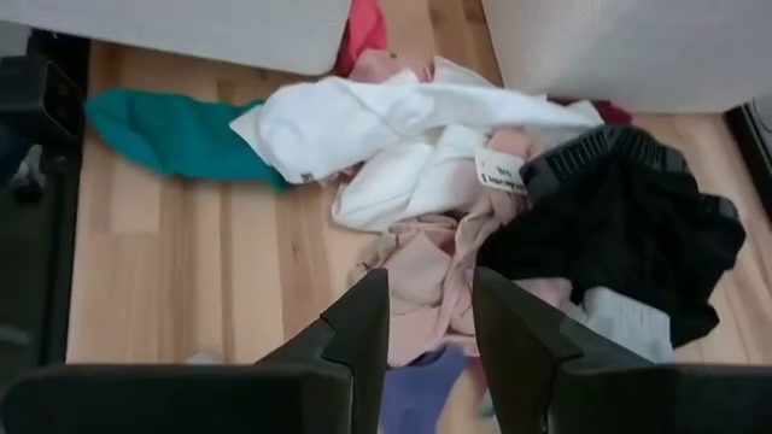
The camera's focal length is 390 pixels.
Would a move to the left bring the gripper in line with the pink garment near <366, 25>?

yes

How far must the end effector move forward until its tips are level with the pink garment near <366, 25>?

roughly 30.3 centimetres

